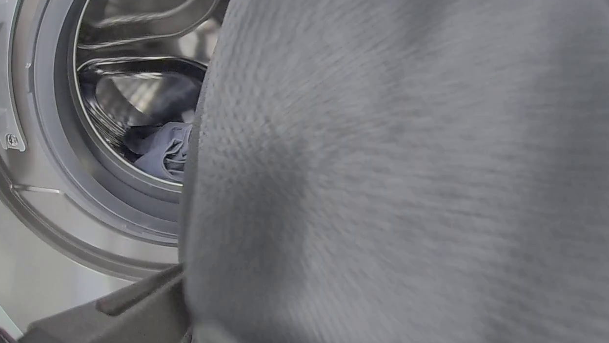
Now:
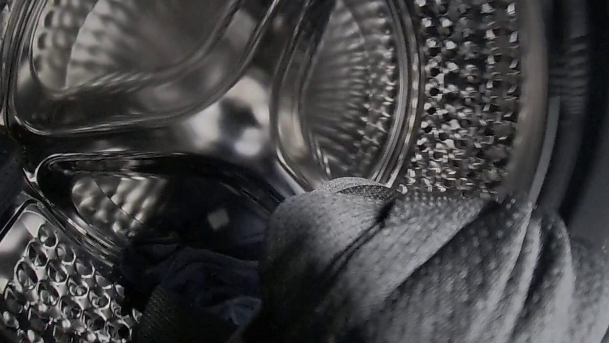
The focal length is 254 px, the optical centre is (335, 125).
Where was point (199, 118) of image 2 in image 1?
[184, 39]
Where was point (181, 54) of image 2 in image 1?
[176, 2]
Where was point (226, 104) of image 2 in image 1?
[198, 33]
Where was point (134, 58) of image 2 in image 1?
[149, 4]
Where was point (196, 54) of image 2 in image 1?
[185, 3]
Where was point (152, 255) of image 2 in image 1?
[143, 133]
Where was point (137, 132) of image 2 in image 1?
[147, 46]
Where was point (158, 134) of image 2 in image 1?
[160, 47]
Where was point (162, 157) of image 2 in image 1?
[160, 61]
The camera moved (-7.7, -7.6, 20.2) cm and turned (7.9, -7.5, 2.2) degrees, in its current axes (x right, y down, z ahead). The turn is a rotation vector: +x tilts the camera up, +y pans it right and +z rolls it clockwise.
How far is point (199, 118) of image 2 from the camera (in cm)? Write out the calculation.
Match in image 1: (184, 39)
Lens distortion: too large to triangulate
Estimated depth ≈ 22.8 cm
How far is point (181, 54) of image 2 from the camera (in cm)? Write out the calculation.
Match in image 1: (176, 2)
Lens distortion: too large to triangulate
Estimated depth ≈ 20.8 cm
